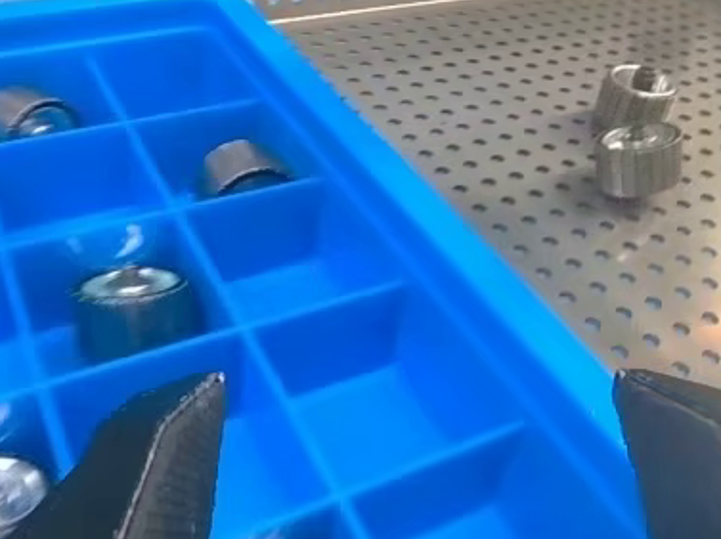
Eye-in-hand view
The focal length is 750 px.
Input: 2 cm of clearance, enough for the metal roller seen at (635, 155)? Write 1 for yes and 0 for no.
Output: 0
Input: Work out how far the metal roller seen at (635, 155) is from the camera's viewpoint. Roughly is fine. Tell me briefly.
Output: The range from the camera to the metal roller seen at (635, 155) is 32 cm.
